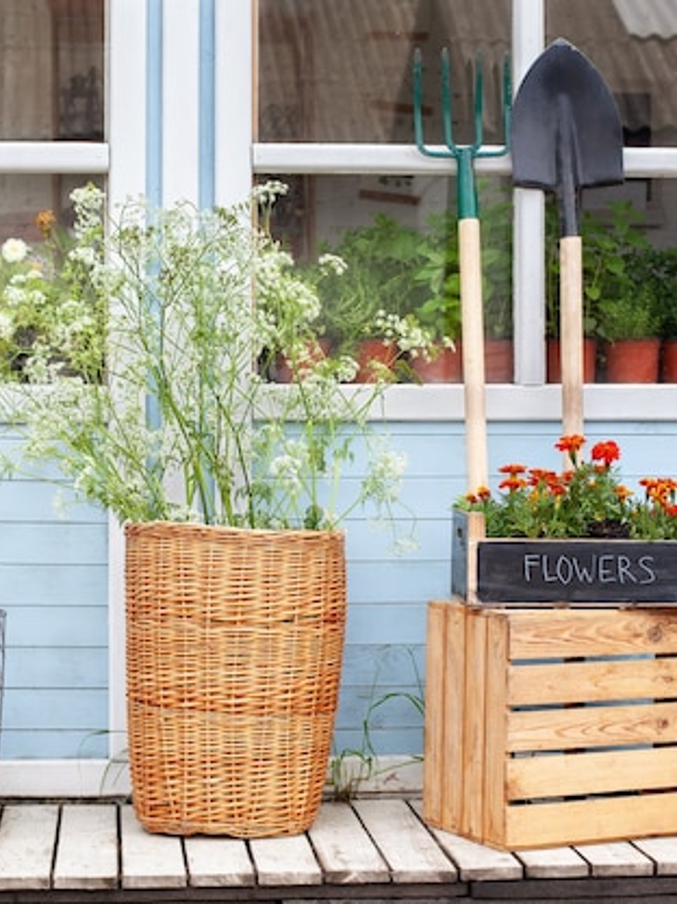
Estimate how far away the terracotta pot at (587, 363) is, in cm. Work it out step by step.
Opposite edges: (547, 360), (597, 360)
Physical span ≈ 11.5 cm
Span in pixels = 597 - 547 = 50 px
Focal length ≈ 1820 px
Depth = focal length × physical span / span in pixels = 1820 × 11.5 / 50 = 418.6 cm
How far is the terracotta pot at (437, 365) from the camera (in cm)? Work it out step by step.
Opposite edges: (411, 366), (461, 366)
Physical span ≈ 11.4 cm
Span in pixels = 461 - 411 = 50 px
Depth = focal length × physical span / span in pixels = 1820 × 11.4 / 50 = 415.0 cm
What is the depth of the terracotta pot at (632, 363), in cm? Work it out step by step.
Opposite edges: (604, 360), (659, 360)
Physical span ≈ 12.5 cm
Span in pixels = 659 - 604 = 55 px
Depth = focal length × physical span / span in pixels = 1820 × 12.5 / 55 = 413.6 cm
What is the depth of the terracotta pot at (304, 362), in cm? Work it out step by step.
Opposite edges: (270, 373), (328, 351)
Physical span ≈ 13.9 cm
Span in pixels = √((328 - 270)² + (373 - 351)²) = 62 px
Depth = focal length × physical span / span in pixels = 1820 × 13.9 / 62 = 408.0 cm
